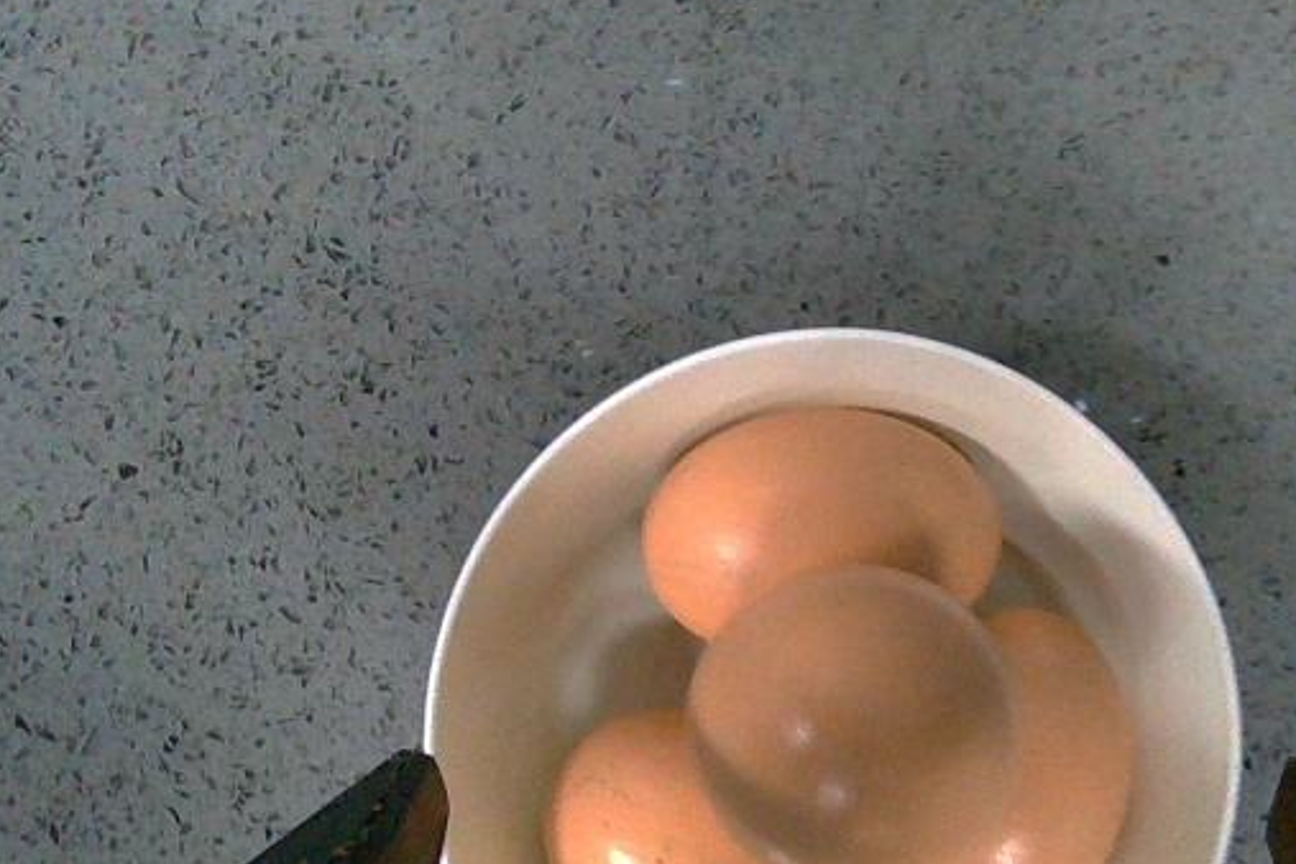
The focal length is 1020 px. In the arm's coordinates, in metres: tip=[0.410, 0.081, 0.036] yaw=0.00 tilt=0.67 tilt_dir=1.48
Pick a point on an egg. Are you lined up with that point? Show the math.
Egg: at (852, 732)
Spot straight below the gripper: (808, 769)
Error right in the picture ≈ 0.005 m
Error up in the picture ≈ 0.005 m
Picture right, in the arm's axes = (cos(yaw), sin(yaw)) = (cos(0.00), sin(0.00)) = (1.000, 0.000)
Picture up, in the arm's axes = (-sin(yaw), cos(yaw)) = (0.000, 1.000)
Move = error right × picture right + error up × picture up = 0.005 × (1.000, 0.000) + 0.005 × (0.000, 1.000) = (0.005, 0.005) m
Target = tip + move = (0.410, 0.081) + (0.005, 0.005) = (0.415, 0.086) m
Length of the move = √(0.005² + 0.005²) = 0.007 m
Lined up (within 0.02 m)? 0.007 < 0.02, so yes
